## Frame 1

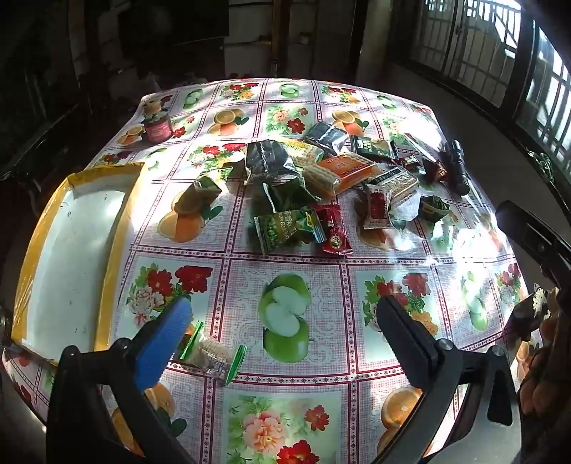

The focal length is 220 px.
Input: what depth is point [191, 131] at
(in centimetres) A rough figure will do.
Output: 40cm
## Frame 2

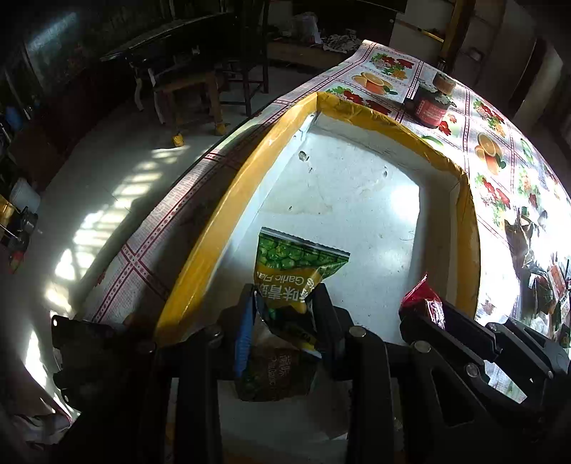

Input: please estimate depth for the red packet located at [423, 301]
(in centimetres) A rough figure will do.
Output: 10cm
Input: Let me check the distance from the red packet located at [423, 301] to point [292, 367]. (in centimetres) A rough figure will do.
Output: 8cm
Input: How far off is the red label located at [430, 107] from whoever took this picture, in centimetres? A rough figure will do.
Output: 23cm
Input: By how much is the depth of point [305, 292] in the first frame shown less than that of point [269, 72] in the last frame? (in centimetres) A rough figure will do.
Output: 147cm
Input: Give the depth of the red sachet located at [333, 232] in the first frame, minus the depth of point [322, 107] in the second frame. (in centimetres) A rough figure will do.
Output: 4cm
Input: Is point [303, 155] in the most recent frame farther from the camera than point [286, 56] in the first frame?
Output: no
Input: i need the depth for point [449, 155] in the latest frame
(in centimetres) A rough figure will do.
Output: 23cm
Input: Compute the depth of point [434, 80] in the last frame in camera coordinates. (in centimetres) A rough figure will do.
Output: 19cm
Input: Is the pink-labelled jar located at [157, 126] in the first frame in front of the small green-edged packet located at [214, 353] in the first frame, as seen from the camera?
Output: no
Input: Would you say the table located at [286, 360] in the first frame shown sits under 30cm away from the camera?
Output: yes
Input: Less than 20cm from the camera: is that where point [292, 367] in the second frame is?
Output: yes
